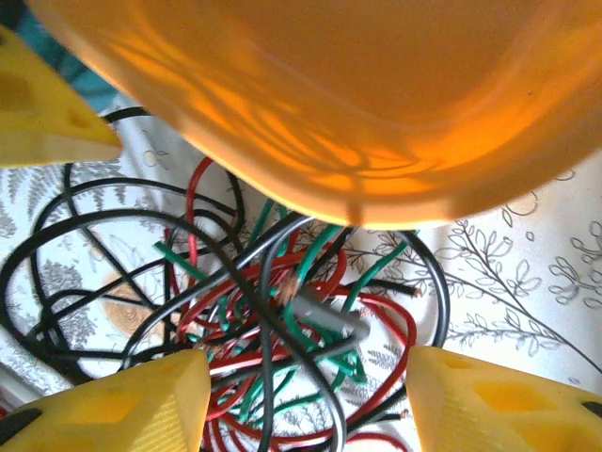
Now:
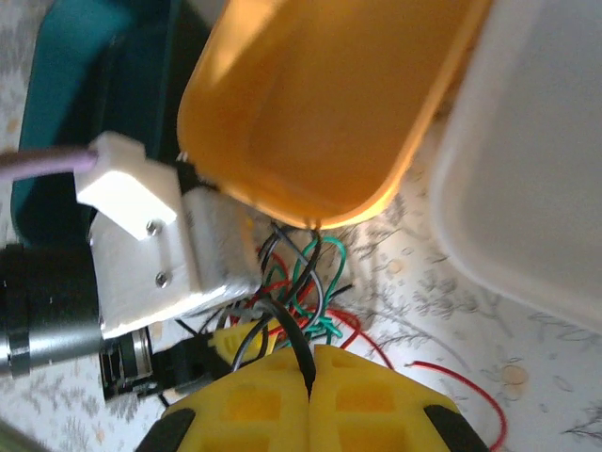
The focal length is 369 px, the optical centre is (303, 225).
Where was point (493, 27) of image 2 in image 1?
out of view
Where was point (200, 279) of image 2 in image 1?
moved
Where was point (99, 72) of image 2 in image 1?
out of view
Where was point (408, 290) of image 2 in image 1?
[543, 253]
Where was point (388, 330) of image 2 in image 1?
[480, 315]
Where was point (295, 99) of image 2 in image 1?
out of view
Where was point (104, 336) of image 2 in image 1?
out of view
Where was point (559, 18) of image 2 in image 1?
out of view
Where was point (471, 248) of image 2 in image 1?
out of view
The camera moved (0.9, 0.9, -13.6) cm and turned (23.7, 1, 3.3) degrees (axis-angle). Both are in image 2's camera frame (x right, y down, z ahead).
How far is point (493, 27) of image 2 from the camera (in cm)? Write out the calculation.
Same point in image 1: out of view, so can't triangulate
Depth ≈ 18.3 cm
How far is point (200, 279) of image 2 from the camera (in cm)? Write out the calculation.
Same point in image 1: it moved, so can't triangulate
Depth ≈ 12.4 cm
